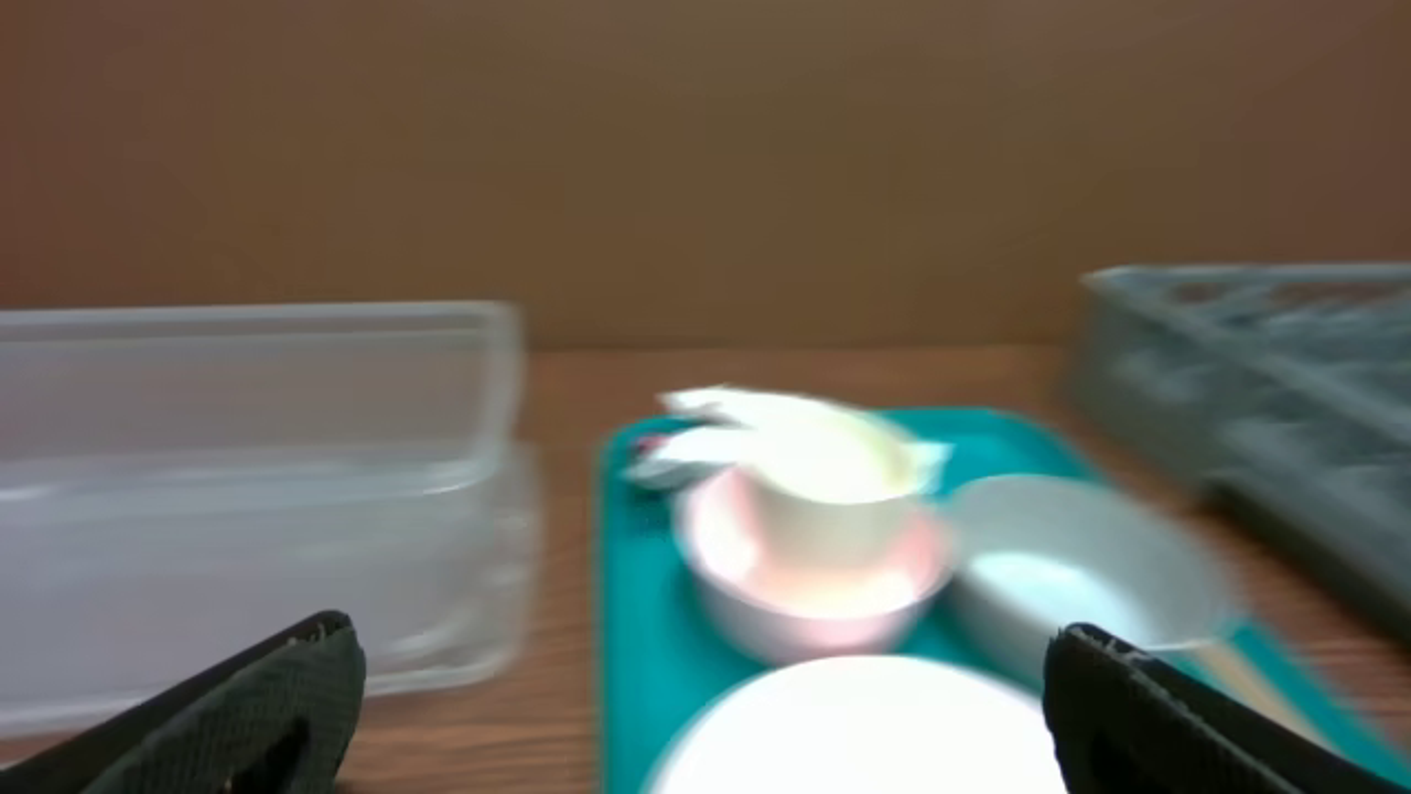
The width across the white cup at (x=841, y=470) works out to 0.070 m.
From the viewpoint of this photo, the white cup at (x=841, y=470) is 0.316 m away.
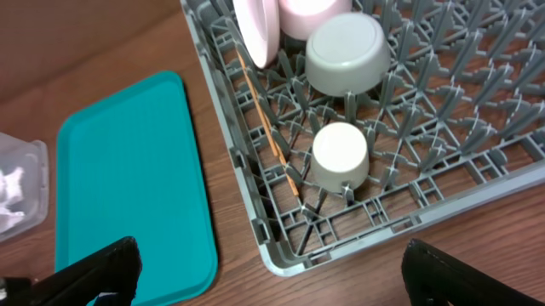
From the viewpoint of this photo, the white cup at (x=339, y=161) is 0.289 m away.
